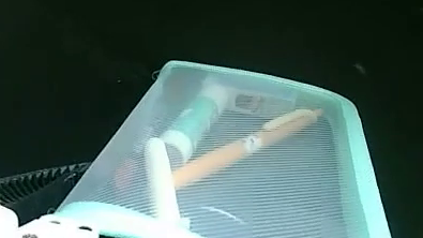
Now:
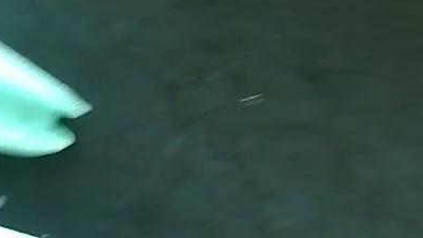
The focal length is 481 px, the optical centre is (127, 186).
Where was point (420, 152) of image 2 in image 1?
out of view
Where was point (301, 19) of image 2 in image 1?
out of view
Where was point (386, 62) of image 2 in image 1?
out of view
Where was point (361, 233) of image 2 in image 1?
out of view
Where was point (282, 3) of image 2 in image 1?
out of view
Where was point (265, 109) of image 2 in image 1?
out of view
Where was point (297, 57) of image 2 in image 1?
out of view
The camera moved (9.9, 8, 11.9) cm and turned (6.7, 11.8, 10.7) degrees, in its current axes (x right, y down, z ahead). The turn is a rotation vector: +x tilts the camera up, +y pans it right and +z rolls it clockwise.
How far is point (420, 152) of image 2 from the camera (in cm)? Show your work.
Same point in image 1: out of view, so can't triangulate
Depth ~ 19.2 cm
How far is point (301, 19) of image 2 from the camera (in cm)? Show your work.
Same point in image 1: out of view, so can't triangulate
Depth ~ 21.8 cm
